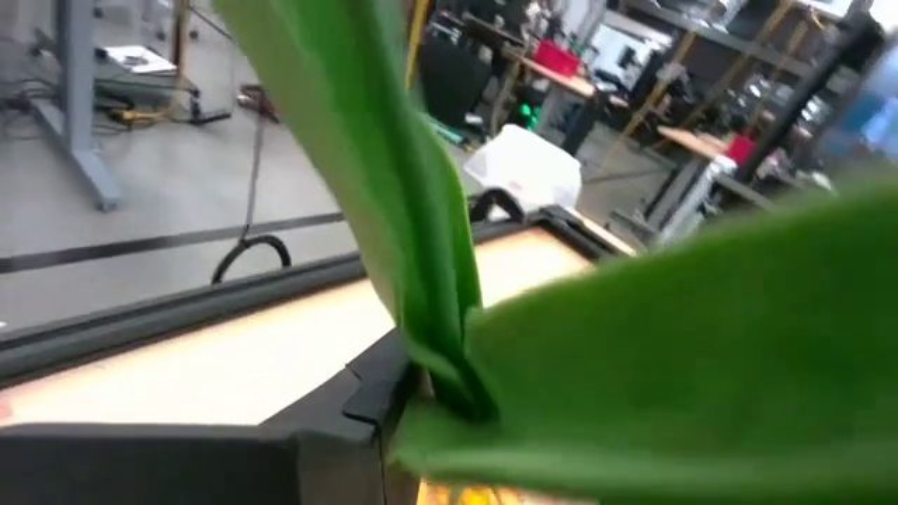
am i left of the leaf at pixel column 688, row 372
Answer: yes
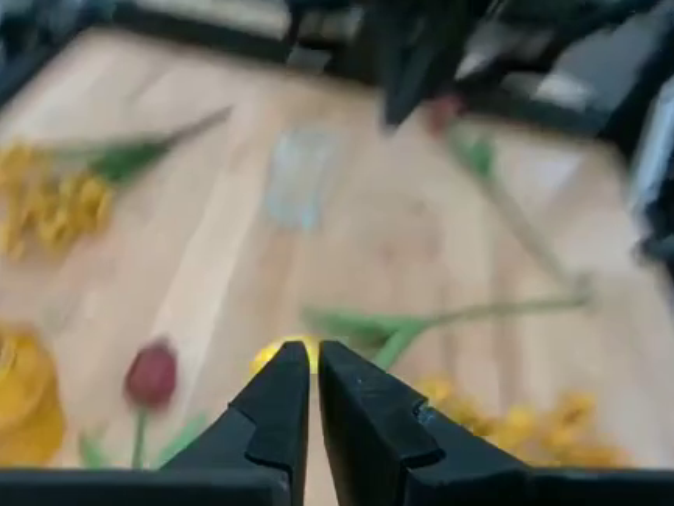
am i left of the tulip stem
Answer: no
